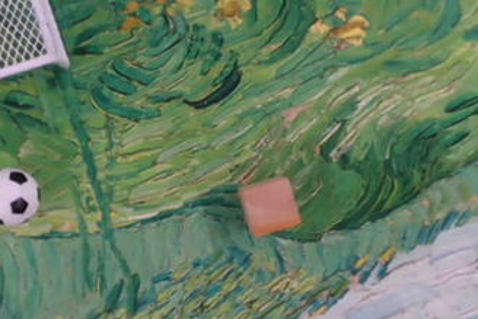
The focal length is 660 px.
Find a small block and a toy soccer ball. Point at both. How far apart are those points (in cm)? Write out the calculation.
Small block: pixel (268, 200), depth ≈ 40.4 cm
Toy soccer ball: pixel (9, 193), depth ≈ 38.7 cm
Gap in the image plane ≈ 15.4 cm
Depth gap = 40.4 - 38.7 = 1.7 cm
Distance = √(gap in the image plane² + depth gap²) = √(15.4² + 1.7²) = 15.5 cm
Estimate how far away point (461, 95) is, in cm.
43.8
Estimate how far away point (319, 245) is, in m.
0.436
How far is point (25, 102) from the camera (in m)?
0.419
